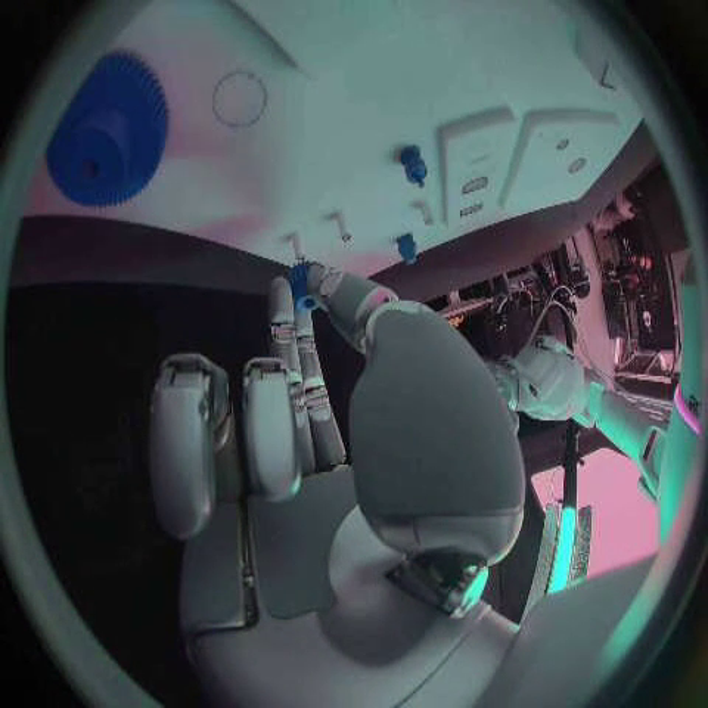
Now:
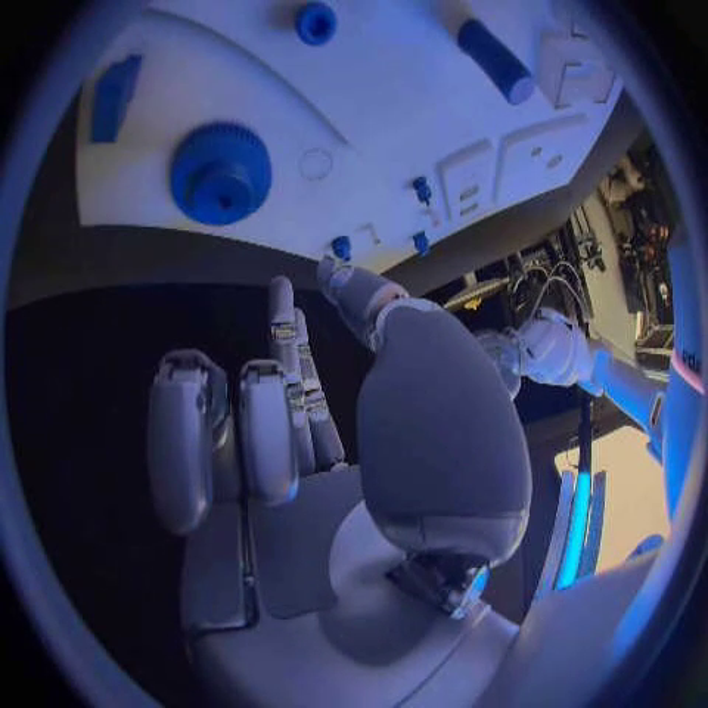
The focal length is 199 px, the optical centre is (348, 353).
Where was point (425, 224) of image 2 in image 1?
[414, 222]
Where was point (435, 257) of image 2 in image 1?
[422, 267]
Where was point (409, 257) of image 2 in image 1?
[390, 265]
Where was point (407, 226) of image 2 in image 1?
[390, 221]
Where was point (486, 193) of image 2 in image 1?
[494, 191]
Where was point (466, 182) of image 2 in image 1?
[474, 166]
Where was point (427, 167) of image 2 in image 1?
[422, 130]
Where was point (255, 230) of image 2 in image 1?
[173, 212]
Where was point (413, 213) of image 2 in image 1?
[399, 202]
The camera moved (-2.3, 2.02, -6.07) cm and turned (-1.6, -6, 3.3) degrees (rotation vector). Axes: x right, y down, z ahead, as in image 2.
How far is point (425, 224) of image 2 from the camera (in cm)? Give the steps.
Match in image 1: (414, 222)
Lens distortion: too large to triangulate
Depth ≈ 23.6 cm
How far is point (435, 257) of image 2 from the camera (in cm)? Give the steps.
Match in image 1: (422, 267)
Lens distortion: too large to triangulate
Depth ≈ 37.0 cm
